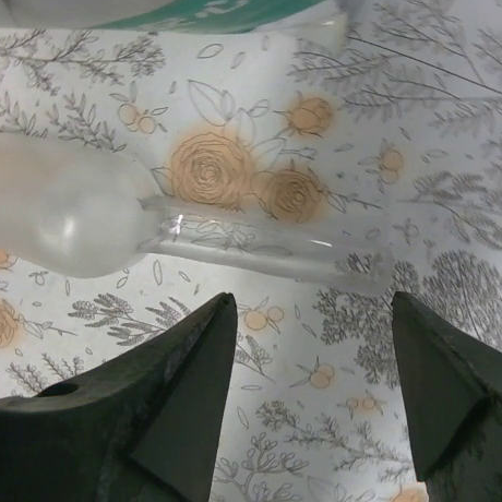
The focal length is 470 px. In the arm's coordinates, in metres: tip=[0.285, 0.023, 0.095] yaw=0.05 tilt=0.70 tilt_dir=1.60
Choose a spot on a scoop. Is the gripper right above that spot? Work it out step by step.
Scoop: pixel (51, 199)
Spot straight below the gripper: (312, 249)
Gap right in the image ≈ -0.129 m
Gap up in the image ≈ 0.027 m
Image right, in the arm's axes = (cos(yaw), sin(yaw)) = (cos(0.05), sin(0.05)) = (0.999, 0.050)
Image up, in the arm's axes = (-sin(yaw), cos(yaw)) = (-0.050, 0.999)
Move = gap right × image right + gap up × image up = -0.129 × (0.999, 0.050) + 0.027 × (-0.050, 0.999) = (-0.130, 0.021) m
New position = tip + move = (0.285, 0.023) + (-0.130, 0.021) = (0.155, 0.044) m
Distance to move = √((-0.130)² + 0.021²) = 0.132 m
Lined up (within 0.02 m)? 0.132 ≥ 0.02, so no
